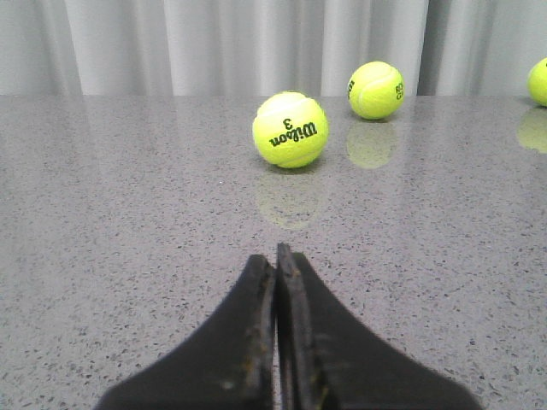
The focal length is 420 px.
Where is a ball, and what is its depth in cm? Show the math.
Location: (289, 124)
Edge pixels: (274, 164), (305, 96)
Size in the image = √((305 − 274)² + (164 − 96)²) = 75 px
Physical size ≈ 6.4 cm
Distance = focal length × physical size ÷ size in the image = 420 × 6.4 ÷ 75 = 35.8 cm
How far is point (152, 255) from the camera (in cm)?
26.2
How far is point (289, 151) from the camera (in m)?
0.354
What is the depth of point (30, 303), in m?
0.224
